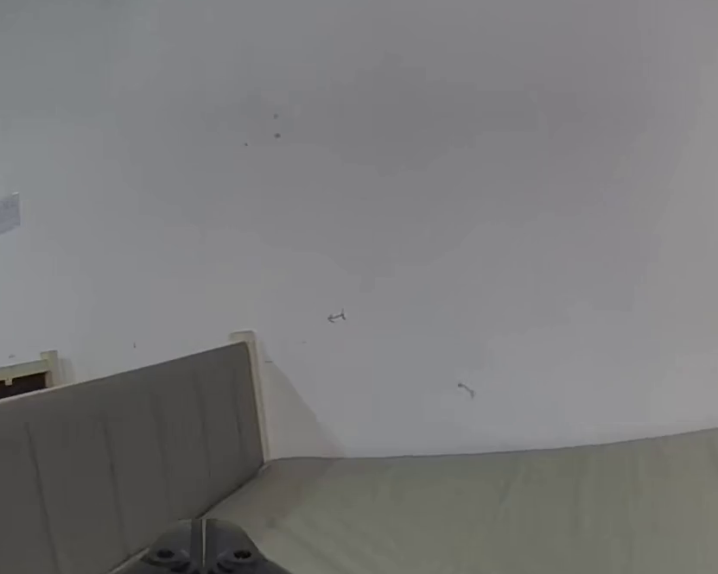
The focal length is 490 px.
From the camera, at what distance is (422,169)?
130.4cm

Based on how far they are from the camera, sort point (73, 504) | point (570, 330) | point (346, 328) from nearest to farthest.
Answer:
point (73, 504) < point (570, 330) < point (346, 328)

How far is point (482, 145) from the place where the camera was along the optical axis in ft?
4.143

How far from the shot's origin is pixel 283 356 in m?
1.407

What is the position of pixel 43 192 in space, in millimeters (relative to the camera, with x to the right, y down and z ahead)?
(-1229, -402, 1646)

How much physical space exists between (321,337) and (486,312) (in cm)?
45.8

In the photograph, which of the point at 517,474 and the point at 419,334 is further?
the point at 419,334

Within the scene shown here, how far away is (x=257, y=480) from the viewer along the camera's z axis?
1198 millimetres

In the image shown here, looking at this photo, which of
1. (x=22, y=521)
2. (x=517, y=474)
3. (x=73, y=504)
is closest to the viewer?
(x=22, y=521)

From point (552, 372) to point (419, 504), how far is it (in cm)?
50.4

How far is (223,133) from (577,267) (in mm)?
1084

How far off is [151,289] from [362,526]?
1052mm

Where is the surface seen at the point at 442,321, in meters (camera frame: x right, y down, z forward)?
(0.223, 0.088, 1.298)

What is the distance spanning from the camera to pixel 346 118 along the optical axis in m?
1.348

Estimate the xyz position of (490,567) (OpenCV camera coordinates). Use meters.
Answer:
(0.233, 0.425, 0.687)

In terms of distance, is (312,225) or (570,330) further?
(312,225)

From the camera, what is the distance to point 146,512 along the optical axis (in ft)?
2.692

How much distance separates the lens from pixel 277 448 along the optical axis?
55.81 inches

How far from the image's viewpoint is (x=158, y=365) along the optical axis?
37.66 inches

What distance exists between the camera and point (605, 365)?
1.191m

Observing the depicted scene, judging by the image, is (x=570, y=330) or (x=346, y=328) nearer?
(x=570, y=330)

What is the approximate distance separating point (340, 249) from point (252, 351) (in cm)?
39.1

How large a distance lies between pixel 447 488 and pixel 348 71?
1.118m
